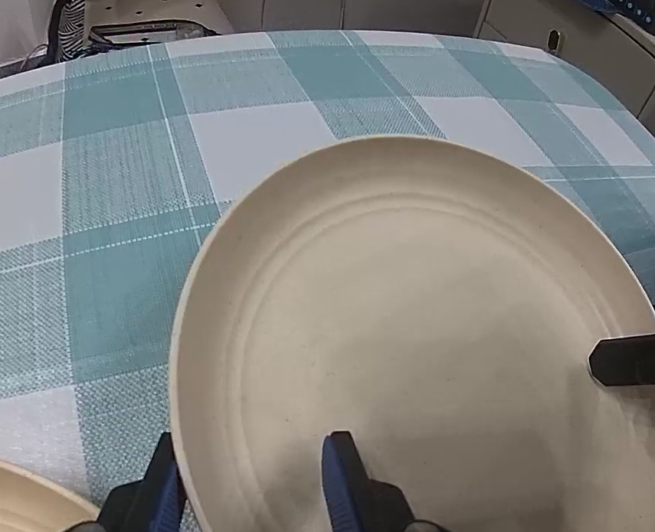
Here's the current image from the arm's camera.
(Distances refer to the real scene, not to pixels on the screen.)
What's the distance between the spot at pixel 532,414 and the spot at pixel 474,212? No need to be exact. Write numbers in words.
Eight centimetres
I want to know how far the spot at pixel 197,475 is from the camera. No need to be exact. Write numbers in words.
Ten centimetres
distance from camera to the spot at pixel 474,212? No need to be exact. Write numbers in words.
Eighteen centimetres
Compute the depth of the spot at pixel 22,152 in camera coordinates. No need to be exact. Write numbers in words.
Twenty-two centimetres
Less than 10 centimetres from the camera: is that where the spot at pixel 532,414 is? True or false?
False
